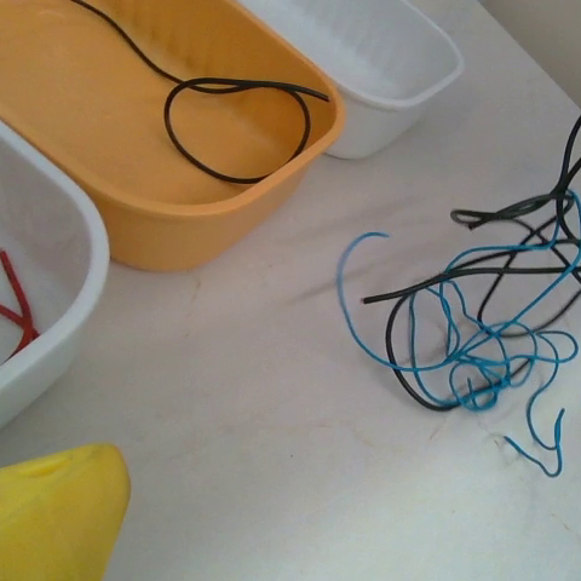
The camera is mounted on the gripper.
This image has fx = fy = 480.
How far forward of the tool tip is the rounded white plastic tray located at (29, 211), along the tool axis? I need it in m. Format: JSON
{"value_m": 0.119}
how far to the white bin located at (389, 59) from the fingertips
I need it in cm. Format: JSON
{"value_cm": 40.5}
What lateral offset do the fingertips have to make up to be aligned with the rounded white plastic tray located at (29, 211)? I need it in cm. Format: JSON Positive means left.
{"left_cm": 13.7}
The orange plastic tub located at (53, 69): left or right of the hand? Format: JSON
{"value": "left"}
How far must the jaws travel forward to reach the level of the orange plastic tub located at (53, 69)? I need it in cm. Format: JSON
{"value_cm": 24.2}
